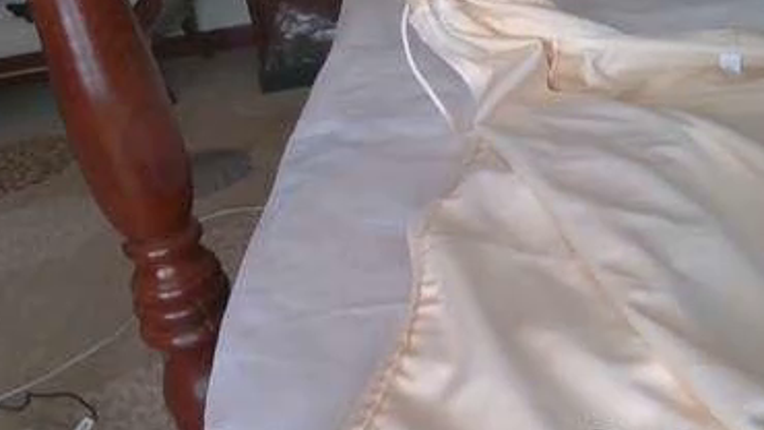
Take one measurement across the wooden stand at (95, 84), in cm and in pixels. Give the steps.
True size ≈ 8.8 cm
Edge pixels: (58, 98), (155, 63)
Size in the image = √((155 - 58)² + (98 - 63)²) = 103 px
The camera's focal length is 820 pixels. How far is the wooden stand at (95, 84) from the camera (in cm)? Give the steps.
Distance from the camera = focal length × true size / size in the image = 820 × 8.8 / 103 = 70.1 cm
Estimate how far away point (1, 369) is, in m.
1.662
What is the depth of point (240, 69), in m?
3.376
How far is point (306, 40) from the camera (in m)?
3.127
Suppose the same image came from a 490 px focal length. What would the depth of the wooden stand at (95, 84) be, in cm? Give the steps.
Distance from the camera = focal length × true size / size in the image = 490 × 8.8 / 103 = 41.9 cm
